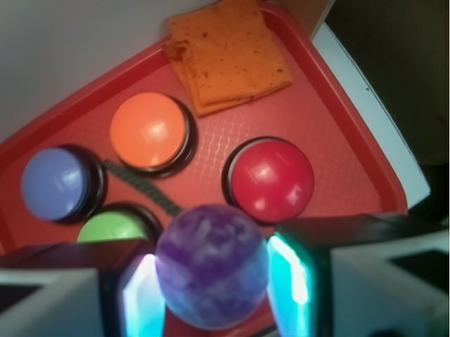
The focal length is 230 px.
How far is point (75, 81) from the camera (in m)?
0.240
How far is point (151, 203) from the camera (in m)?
0.246
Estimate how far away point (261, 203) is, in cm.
21.0
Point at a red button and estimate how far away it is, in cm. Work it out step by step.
Position in the image: (271, 177)
Endpoints: (236, 154), (306, 204)
Apparent span = √((306 - 236)² + (204 - 154)²) = 86 px
True span ≈ 7.9 cm
Depth = focal length · true span / apparent span = 230 · 7.9 / 86 = 21.1 cm
